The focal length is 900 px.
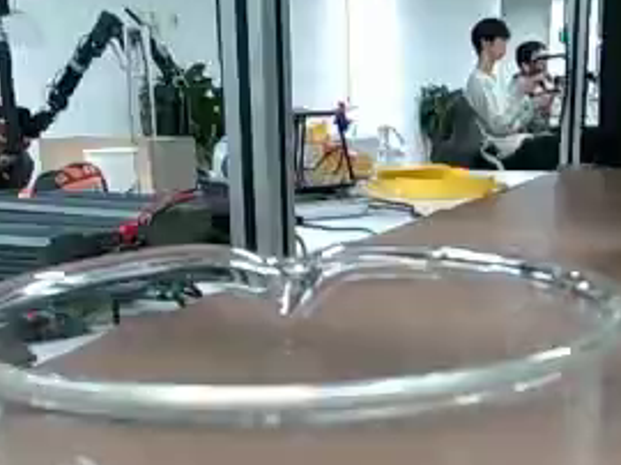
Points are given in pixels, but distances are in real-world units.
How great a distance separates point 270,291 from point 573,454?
0.09 m

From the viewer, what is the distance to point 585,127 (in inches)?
68.52

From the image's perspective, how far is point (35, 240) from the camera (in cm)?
63.4

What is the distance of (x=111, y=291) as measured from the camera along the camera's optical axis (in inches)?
8.06

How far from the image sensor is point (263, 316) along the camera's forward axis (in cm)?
21.4

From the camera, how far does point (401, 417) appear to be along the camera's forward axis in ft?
0.38

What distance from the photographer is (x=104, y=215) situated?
0.75 m

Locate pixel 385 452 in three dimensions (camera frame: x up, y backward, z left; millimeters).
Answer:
(-30, -120, -10)

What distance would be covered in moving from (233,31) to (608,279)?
0.34 m

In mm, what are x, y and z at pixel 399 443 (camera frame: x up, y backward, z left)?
(-29, -120, -12)

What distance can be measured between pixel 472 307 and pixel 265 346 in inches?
2.15

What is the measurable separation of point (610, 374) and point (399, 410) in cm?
38.2

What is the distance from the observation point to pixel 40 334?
0.18 meters

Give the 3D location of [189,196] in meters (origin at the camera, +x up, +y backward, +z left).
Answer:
(0.028, -0.794, 0.103)

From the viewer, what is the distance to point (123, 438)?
11.7 cm

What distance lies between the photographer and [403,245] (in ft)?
2.90
